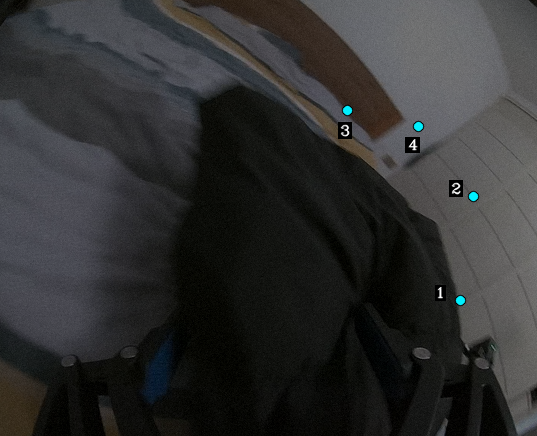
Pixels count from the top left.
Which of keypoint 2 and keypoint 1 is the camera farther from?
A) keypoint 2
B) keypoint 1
A
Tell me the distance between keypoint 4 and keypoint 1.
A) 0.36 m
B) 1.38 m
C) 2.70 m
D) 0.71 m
B
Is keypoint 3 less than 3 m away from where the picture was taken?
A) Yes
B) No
A
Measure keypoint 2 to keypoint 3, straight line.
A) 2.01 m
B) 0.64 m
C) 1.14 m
C
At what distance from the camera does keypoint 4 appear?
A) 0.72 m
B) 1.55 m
B
